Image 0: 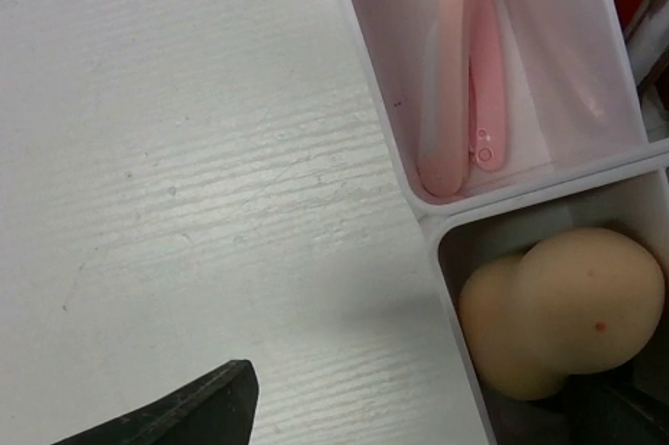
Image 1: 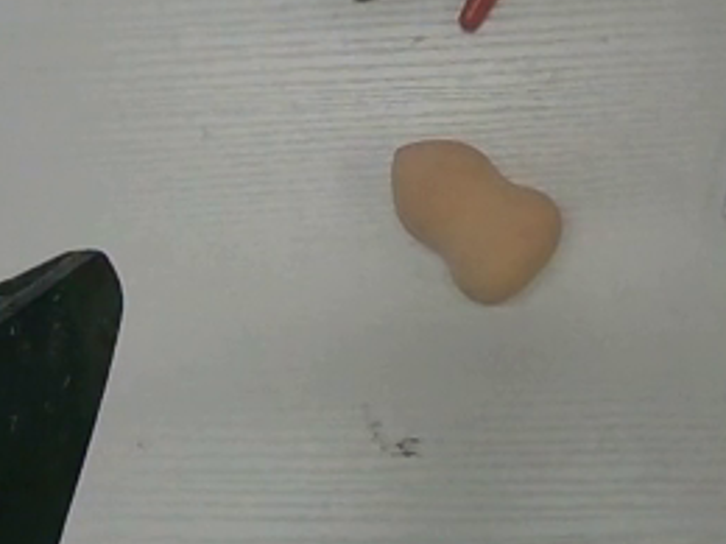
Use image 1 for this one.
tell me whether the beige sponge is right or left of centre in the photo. right
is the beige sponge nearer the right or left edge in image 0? right
